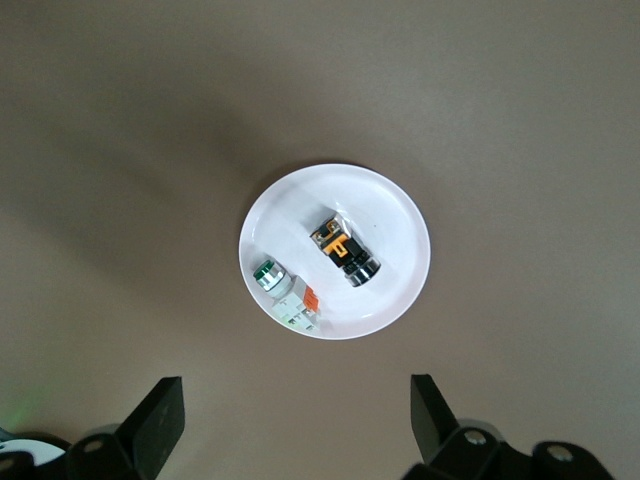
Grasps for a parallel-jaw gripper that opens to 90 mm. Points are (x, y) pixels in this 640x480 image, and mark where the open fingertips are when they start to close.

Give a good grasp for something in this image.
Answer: [[325, 260], [365, 228]]

